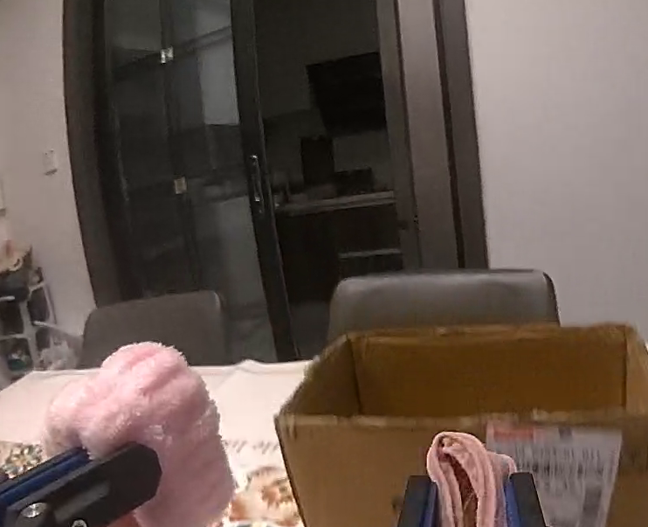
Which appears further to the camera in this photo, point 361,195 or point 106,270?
point 361,195

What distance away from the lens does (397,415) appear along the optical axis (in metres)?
0.441

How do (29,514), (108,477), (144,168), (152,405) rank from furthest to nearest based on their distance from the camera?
(144,168)
(152,405)
(108,477)
(29,514)

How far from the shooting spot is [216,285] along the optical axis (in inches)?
79.93

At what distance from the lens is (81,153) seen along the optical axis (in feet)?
6.649

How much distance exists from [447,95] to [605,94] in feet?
1.460

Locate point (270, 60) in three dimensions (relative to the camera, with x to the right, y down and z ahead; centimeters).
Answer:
(-46.4, -150.5, 383.8)

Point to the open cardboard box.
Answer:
(477, 424)

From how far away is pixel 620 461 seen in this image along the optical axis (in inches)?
9.43

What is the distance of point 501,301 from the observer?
0.763 m

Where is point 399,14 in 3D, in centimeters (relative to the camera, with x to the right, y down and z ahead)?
(20.3, -83.9, 166.6)

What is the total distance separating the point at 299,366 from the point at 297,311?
9.604 ft

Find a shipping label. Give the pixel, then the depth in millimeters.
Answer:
(565, 472), 253 millimeters

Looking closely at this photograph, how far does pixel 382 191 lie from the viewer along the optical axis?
3.648 metres

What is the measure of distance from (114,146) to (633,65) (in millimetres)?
1859

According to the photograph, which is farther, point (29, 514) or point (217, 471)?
point (217, 471)

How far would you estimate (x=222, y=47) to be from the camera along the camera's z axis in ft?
5.946

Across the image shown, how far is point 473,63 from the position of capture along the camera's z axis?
1410mm

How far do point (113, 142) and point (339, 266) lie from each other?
202.7cm
